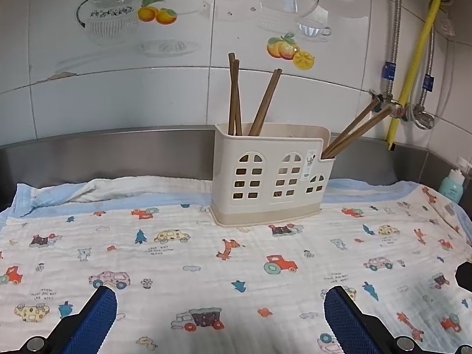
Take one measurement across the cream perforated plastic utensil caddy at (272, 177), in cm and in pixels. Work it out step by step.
Real size ≈ 15.7 cm
Opposite edges: (269, 222), (276, 123)
Size in pixels = sqrt((276 - 269)^2 + (222 - 123)^2) = 99 px
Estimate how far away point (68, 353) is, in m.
0.064
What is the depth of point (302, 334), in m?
0.245
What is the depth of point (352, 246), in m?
0.369
